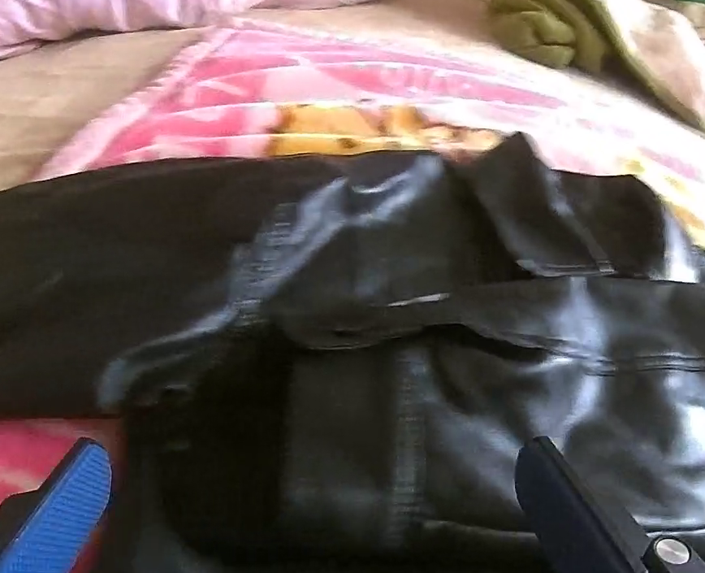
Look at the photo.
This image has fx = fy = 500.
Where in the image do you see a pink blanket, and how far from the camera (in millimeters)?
[311, 74], 424 millimetres
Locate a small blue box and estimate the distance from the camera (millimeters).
Can't see any small blue box
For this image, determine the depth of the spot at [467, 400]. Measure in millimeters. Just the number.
173
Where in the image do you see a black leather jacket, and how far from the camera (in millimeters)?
[514, 408], 177 millimetres
